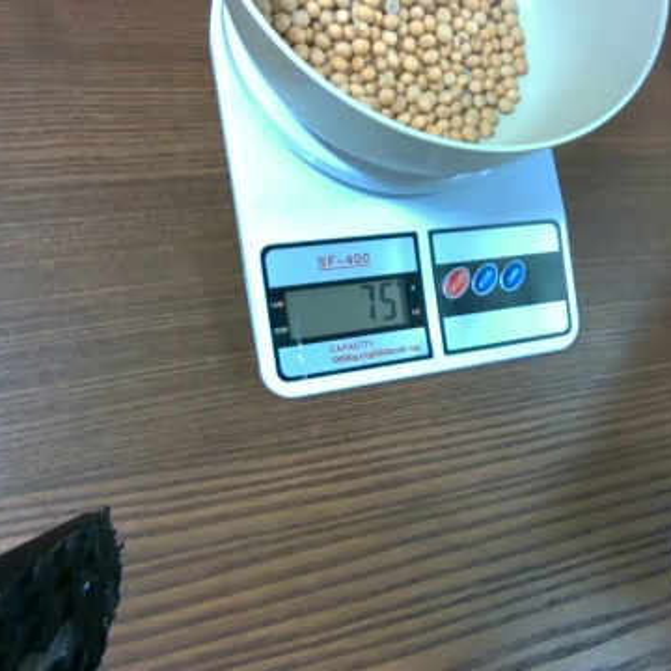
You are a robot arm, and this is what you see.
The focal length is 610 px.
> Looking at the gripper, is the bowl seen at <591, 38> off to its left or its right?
Right
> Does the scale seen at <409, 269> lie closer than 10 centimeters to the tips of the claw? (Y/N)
N
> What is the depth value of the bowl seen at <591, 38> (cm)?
24.8 centimeters
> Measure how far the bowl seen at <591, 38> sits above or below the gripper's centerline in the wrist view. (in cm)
Up 7.4 centimeters
